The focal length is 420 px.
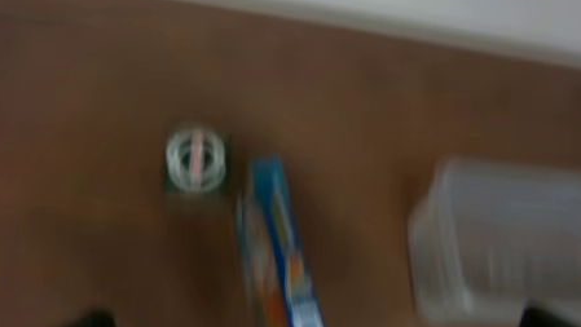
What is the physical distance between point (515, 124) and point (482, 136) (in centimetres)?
5.8

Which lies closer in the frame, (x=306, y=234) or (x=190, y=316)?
(x=190, y=316)

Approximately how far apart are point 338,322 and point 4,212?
31.4cm

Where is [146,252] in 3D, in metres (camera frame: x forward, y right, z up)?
(0.380, -0.129, -0.081)

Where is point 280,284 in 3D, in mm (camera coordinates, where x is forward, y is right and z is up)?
(289, -7, -84)

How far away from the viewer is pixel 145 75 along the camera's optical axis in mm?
469

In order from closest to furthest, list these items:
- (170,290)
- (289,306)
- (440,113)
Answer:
1. (289,306)
2. (170,290)
3. (440,113)

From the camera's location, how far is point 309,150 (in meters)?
0.46

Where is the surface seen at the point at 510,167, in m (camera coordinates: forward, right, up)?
(0.492, 0.264, -0.005)

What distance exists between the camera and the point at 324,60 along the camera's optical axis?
20.54 inches

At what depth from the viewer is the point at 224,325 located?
0.36 meters

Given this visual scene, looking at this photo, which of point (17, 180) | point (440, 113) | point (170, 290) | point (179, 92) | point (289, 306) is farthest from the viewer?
point (440, 113)

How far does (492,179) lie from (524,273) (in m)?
0.12

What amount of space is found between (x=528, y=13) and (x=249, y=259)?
0.54m

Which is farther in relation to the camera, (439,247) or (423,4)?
(423,4)

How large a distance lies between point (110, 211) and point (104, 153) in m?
0.06

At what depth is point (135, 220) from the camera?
0.39 metres

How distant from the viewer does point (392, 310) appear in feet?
1.28

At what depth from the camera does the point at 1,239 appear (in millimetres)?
367

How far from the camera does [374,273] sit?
404mm

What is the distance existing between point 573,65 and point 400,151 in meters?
0.34

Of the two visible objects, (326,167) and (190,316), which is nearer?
(190,316)

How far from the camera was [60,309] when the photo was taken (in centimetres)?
34.8
